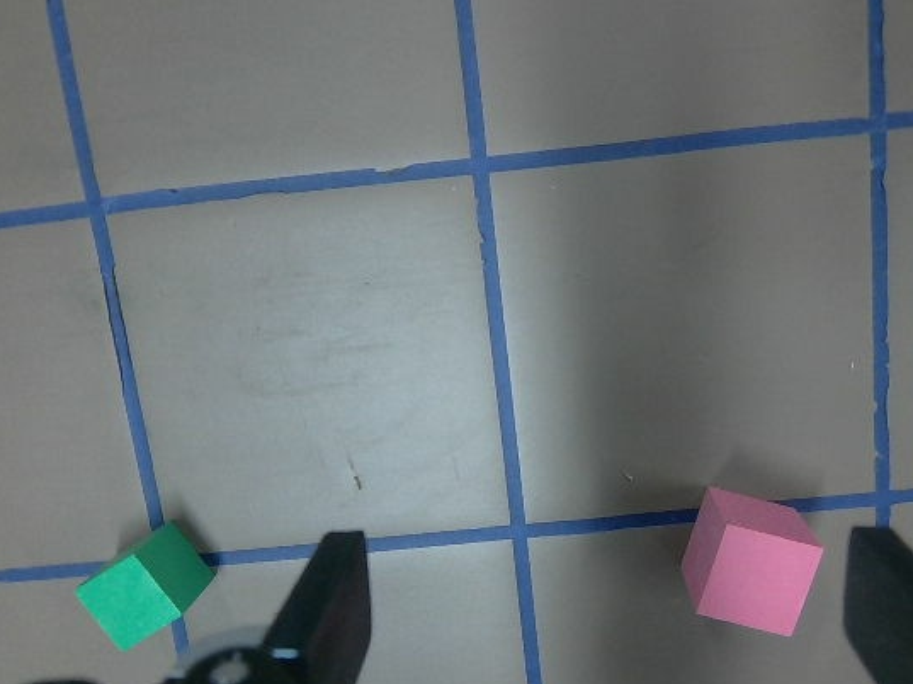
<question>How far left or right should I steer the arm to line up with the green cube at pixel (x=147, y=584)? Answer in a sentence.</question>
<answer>I need to move sideways to line up with the green cube at pixel (x=147, y=584), and the move is 25.8 centimeters to the left.</answer>
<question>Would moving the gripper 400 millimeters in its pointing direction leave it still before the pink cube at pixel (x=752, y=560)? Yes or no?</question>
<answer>no</answer>
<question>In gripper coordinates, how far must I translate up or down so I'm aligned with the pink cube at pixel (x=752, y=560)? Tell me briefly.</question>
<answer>Move the gripper 14.0 centimeters down.</answer>
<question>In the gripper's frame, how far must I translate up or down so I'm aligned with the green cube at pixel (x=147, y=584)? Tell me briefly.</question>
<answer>Shift 16.3 centimeters down.</answer>
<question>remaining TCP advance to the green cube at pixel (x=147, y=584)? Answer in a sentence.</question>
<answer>The green cube at pixel (x=147, y=584) lies ahead of the gripper tips, along the gripper axis, by 28.1 centimeters.</answer>
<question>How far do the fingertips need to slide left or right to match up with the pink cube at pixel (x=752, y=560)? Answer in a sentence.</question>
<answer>The left-right offset of the pink cube at pixel (x=752, y=560) with respect to the end effector is 9.9 centimeters to the right.</answer>
